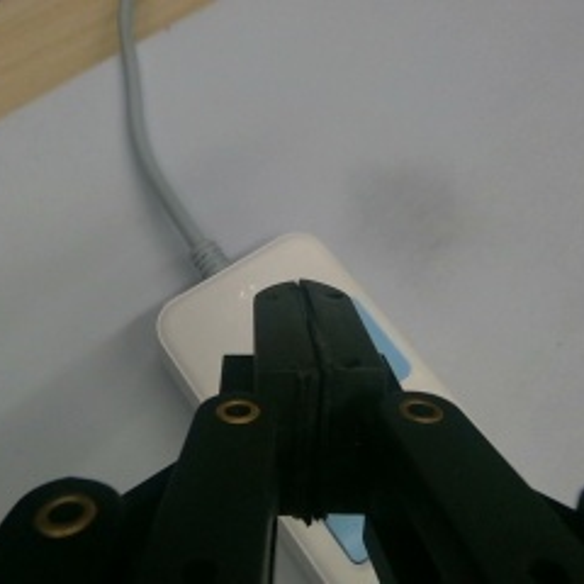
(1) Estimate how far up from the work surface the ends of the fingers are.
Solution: approximately 0.092 meters
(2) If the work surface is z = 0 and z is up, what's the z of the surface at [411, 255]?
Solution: approximately 0.000 meters
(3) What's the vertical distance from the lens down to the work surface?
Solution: approximately 0.197 meters
